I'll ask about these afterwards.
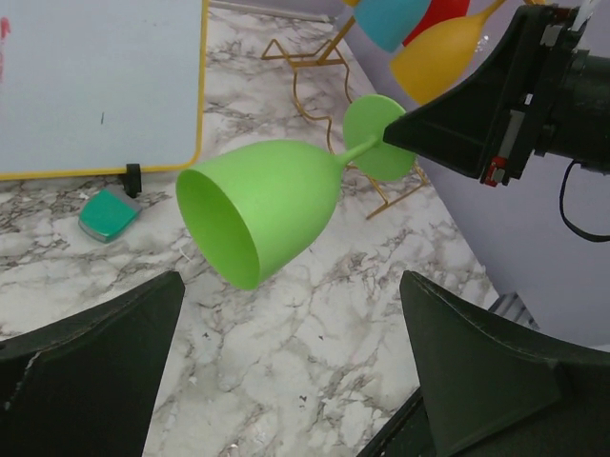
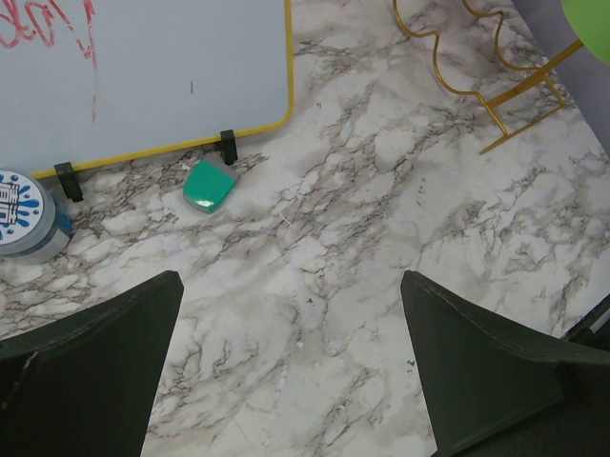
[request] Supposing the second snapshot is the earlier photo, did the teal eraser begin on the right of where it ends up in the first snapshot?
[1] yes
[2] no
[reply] 1
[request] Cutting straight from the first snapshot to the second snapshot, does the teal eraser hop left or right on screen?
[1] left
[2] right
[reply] 2
